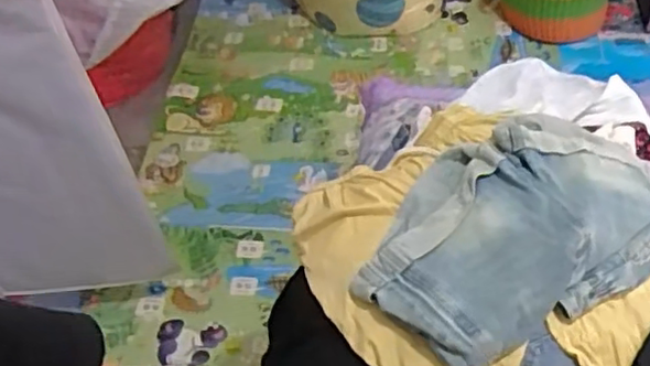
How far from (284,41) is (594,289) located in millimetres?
1550

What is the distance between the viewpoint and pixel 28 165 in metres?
1.30

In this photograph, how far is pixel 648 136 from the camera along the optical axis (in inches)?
37.90

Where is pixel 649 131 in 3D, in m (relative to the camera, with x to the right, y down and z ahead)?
(0.467, -0.075, 0.971)

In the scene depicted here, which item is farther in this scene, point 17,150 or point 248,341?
point 248,341

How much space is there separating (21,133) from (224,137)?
77.2cm

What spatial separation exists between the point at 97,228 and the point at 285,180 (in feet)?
1.90

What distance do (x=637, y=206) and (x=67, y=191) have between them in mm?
1000

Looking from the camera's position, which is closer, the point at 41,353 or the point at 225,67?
the point at 41,353

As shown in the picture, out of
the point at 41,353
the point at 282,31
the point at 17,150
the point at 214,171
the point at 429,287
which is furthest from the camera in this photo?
the point at 282,31

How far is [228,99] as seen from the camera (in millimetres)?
2075

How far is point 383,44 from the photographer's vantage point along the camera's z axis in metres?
2.08

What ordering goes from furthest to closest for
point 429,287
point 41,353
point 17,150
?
point 17,150
point 429,287
point 41,353

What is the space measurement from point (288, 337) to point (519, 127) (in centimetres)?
41.5

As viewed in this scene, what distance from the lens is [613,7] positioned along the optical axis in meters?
1.99

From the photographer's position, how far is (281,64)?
6.951 feet

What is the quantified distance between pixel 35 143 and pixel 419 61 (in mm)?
1127

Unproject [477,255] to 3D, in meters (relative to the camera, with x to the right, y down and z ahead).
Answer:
(0.182, 0.086, 0.812)

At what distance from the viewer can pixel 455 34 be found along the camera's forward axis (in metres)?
2.04

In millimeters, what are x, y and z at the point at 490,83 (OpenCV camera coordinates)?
(261, -157, 1083)

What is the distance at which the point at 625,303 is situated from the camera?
0.80 m

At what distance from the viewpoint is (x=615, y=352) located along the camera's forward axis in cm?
79.8

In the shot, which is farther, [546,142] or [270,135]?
[270,135]
